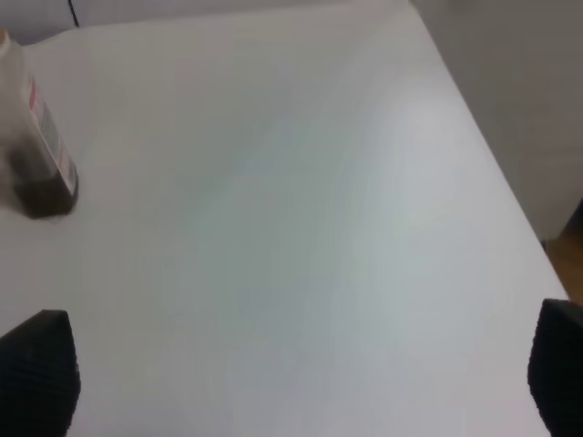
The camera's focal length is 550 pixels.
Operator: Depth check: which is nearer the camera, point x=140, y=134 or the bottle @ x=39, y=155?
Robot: I'd say the bottle @ x=39, y=155.
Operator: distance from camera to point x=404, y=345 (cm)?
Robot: 38.3 centimeters, roughly.
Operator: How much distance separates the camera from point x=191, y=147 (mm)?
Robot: That's 506 millimeters.
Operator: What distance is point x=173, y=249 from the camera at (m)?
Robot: About 0.434 meters from the camera.
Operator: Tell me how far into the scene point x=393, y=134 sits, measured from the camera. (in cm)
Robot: It's 51.5 centimeters away.
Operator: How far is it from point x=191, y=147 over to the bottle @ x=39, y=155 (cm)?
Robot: It's about 13.5 centimeters.
